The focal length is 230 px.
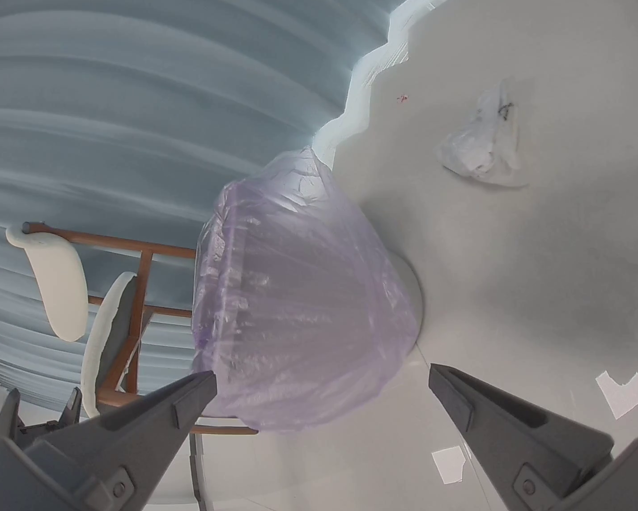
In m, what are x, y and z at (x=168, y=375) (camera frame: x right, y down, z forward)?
(-1.007, 0.783, 1.258)

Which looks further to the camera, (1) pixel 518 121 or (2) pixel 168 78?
(2) pixel 168 78

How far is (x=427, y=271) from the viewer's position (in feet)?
0.925

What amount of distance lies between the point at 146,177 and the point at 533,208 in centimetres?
75.9

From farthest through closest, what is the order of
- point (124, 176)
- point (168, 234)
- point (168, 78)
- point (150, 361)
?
point (150, 361), point (168, 234), point (124, 176), point (168, 78)

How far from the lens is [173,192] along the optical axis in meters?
0.551

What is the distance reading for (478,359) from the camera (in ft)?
0.628

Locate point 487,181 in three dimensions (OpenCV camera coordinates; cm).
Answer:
(16.5, -7.4, 19.0)

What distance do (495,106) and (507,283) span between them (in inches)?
7.09

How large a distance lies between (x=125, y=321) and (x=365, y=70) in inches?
33.48

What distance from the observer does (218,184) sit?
60.5cm

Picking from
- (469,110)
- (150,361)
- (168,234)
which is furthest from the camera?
(150,361)

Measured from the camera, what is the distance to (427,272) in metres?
0.282

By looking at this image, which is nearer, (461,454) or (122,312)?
(461,454)

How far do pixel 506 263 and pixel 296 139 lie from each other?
56.0cm

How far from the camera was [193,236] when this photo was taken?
64.2cm

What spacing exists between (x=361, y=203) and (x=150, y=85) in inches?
21.05

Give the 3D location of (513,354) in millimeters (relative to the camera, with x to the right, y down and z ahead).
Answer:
(179, 89, 160)

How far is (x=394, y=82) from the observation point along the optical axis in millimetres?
389

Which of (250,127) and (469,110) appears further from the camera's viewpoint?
(250,127)

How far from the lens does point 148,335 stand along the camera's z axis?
90.2 cm

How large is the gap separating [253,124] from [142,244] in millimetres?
424

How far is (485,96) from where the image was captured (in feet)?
0.620
